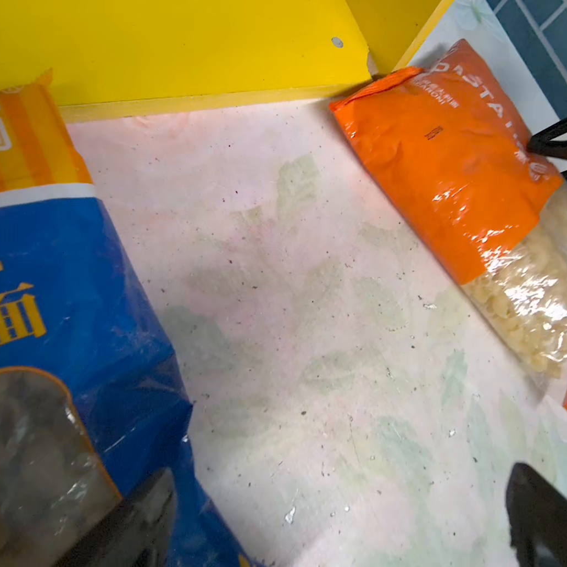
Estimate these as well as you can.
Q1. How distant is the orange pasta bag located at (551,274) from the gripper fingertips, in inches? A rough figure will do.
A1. The orange pasta bag located at (551,274) is 9 in away.

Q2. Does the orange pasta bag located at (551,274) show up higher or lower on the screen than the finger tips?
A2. The orange pasta bag located at (551,274) is higher in the camera image.

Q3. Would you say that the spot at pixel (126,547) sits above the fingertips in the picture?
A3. No.

